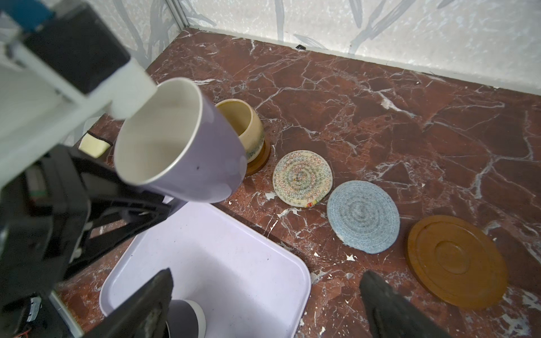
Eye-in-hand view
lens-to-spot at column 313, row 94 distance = 43.2 cm.
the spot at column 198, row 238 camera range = 34.1 cm.
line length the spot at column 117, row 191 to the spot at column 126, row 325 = 9.0 cm.
